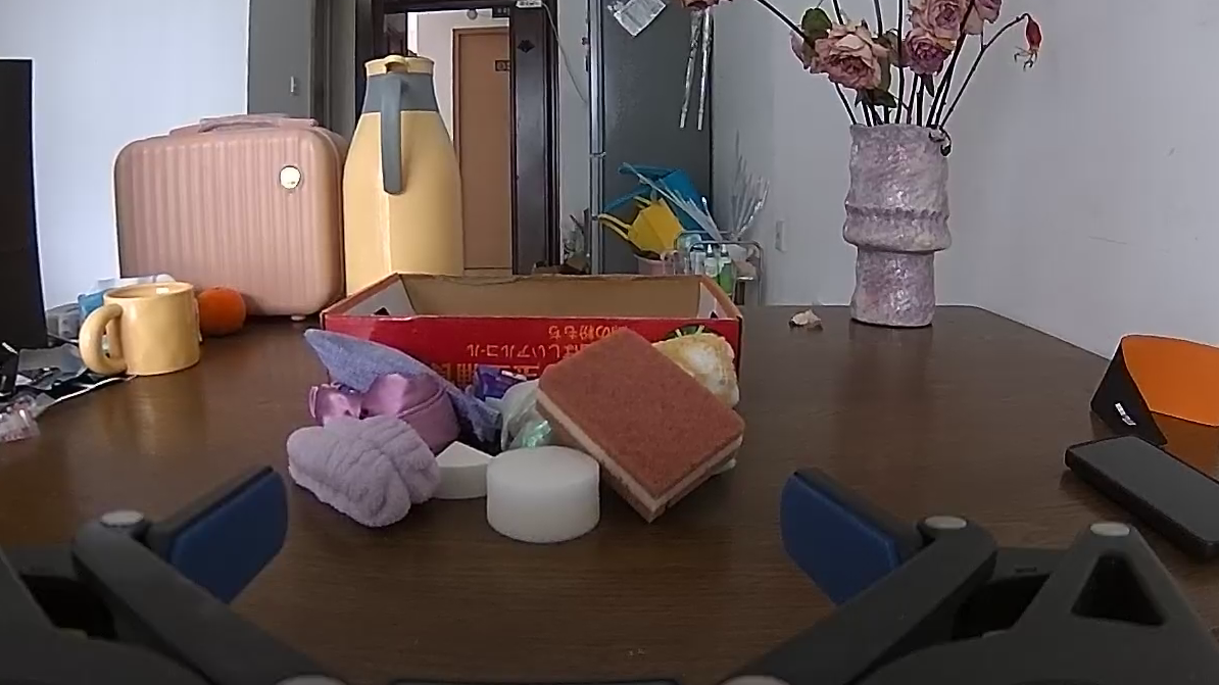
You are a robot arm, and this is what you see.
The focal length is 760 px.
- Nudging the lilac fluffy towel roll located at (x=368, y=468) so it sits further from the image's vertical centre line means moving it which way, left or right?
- Left.
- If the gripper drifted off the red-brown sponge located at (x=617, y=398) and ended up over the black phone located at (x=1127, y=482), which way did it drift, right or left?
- Right.
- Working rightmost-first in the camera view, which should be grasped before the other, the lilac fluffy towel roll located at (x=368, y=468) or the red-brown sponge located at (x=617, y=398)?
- The red-brown sponge.
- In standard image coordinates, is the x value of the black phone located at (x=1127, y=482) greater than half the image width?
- Yes.
